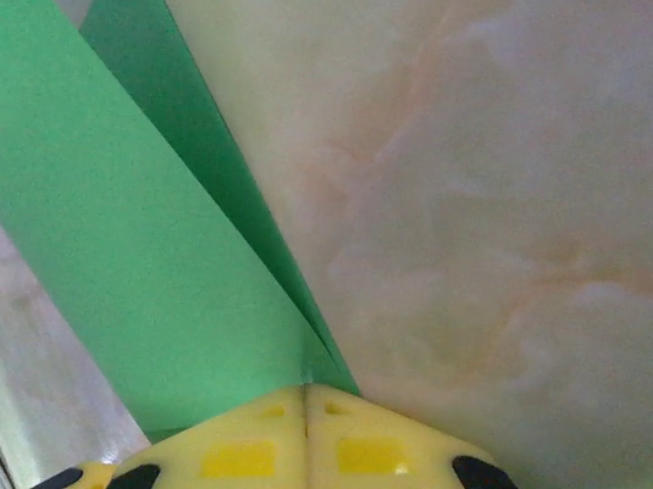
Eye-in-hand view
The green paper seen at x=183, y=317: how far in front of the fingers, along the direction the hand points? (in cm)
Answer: 2.6 centimeters
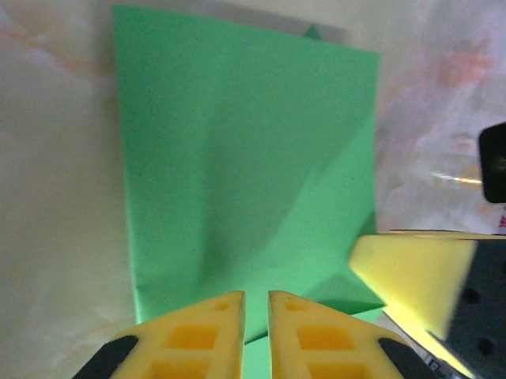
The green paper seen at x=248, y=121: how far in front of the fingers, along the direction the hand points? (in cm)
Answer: 3.0 centimeters
